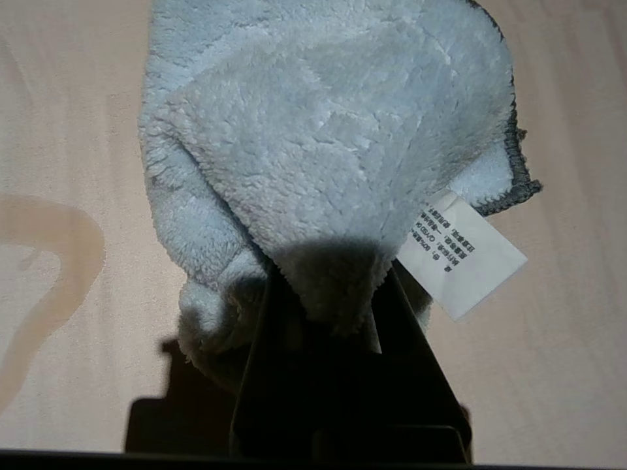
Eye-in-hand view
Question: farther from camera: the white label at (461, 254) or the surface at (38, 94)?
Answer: The surface at (38, 94).

